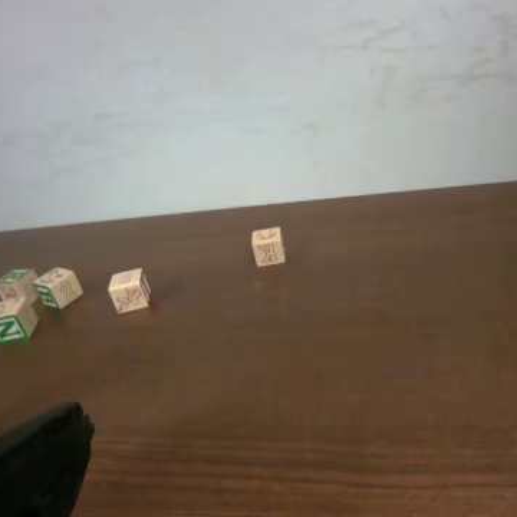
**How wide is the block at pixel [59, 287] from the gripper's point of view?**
4.2 cm.

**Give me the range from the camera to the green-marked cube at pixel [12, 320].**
43.4 cm.

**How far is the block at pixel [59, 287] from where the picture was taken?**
47.7 cm.

